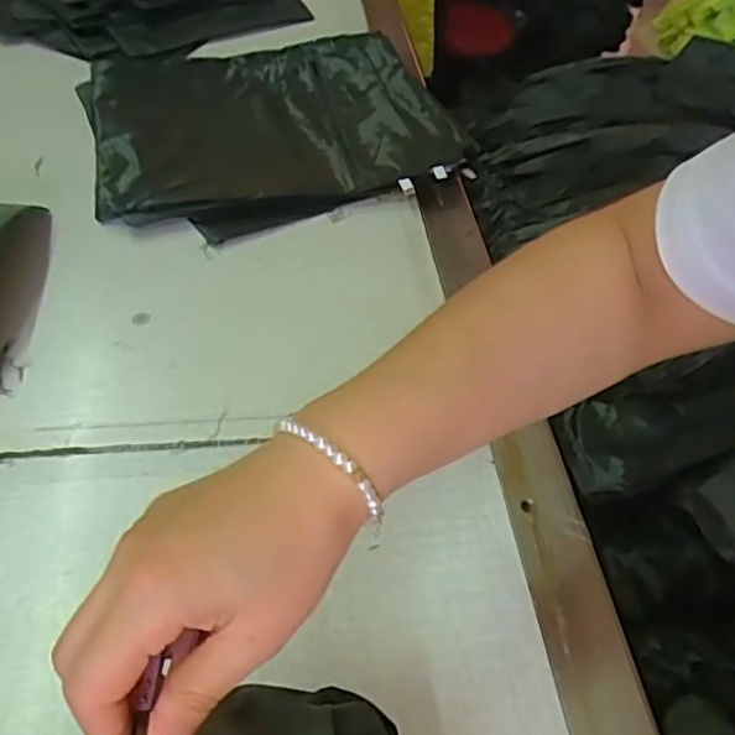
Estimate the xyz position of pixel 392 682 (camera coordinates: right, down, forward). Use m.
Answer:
(0.014, 0.175, 0.398)

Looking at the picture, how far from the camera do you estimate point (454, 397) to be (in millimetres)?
296

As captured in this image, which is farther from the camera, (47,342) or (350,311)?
(350,311)

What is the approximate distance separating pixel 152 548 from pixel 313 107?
65.3cm

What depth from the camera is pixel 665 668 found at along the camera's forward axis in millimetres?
939

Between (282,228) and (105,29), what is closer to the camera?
(282,228)

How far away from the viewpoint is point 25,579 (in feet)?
1.376

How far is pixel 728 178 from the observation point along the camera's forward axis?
271 mm

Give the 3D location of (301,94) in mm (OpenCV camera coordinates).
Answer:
(-75, -307, 808)

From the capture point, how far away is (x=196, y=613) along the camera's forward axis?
0.778 ft

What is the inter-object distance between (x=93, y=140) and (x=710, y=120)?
104.0 centimetres

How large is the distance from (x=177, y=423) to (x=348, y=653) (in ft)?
0.659

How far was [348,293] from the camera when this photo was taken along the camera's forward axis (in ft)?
2.004

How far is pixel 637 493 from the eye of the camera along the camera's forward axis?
1.035m

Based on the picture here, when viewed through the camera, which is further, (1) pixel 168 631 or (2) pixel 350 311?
(2) pixel 350 311

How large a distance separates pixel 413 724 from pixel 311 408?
0.204m

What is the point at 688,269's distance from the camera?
292mm

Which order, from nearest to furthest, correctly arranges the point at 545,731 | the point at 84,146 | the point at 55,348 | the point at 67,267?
1. the point at 545,731
2. the point at 55,348
3. the point at 67,267
4. the point at 84,146

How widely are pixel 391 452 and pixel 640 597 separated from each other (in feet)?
3.052

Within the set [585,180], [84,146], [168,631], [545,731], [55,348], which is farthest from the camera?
[585,180]

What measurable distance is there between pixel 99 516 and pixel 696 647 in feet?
3.122

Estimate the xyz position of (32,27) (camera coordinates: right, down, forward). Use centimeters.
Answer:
(-41.4, -42.0, 88.7)

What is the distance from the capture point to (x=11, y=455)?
1.577 ft
